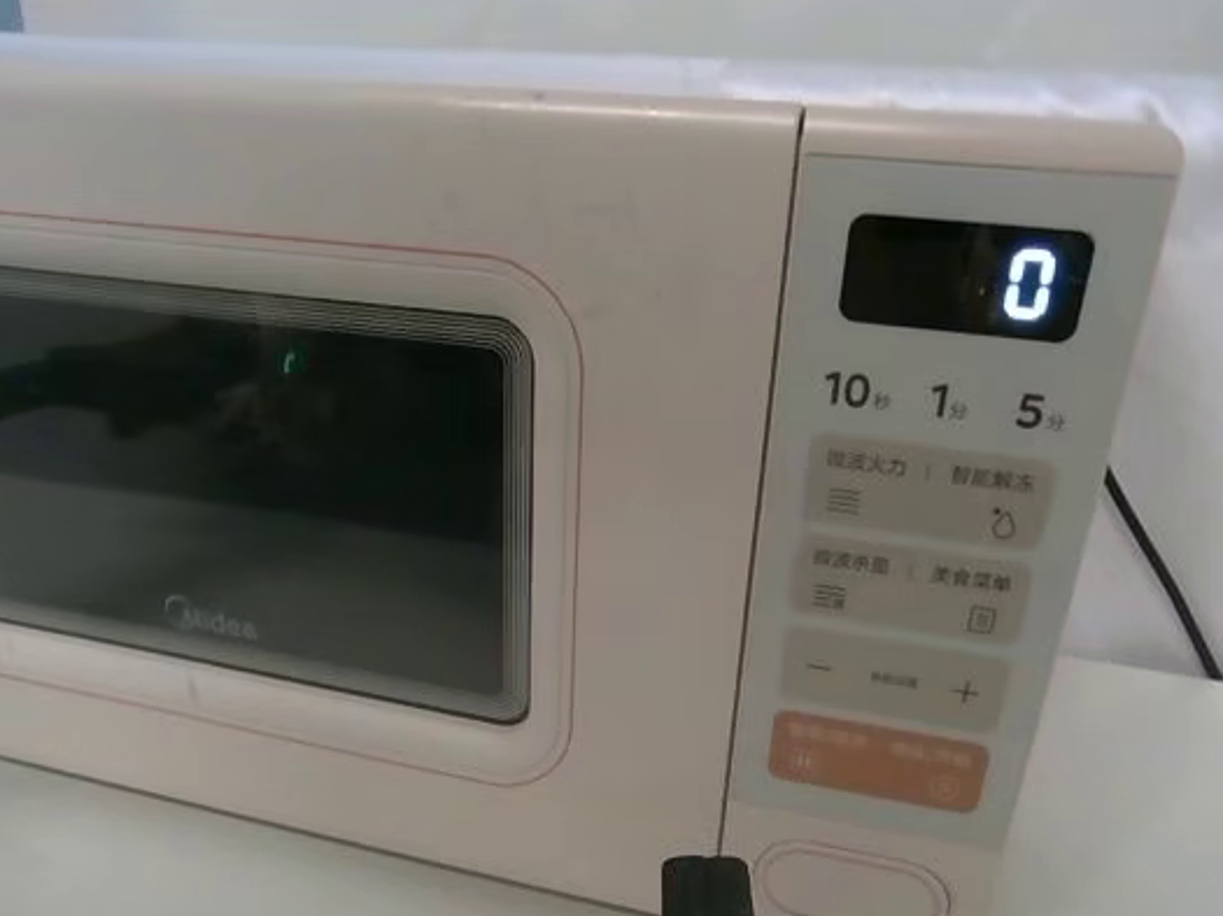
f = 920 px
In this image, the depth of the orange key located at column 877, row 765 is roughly 0.26 m.
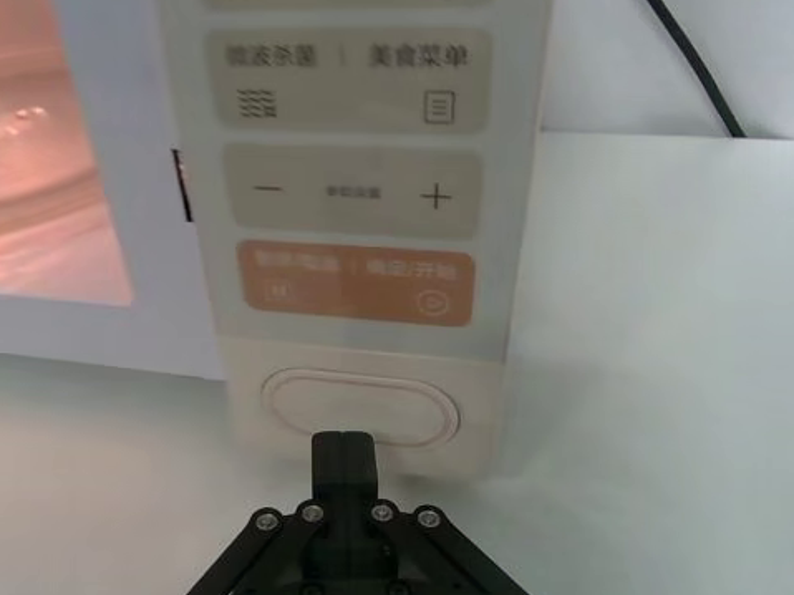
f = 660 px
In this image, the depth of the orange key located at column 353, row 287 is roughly 0.16 m.
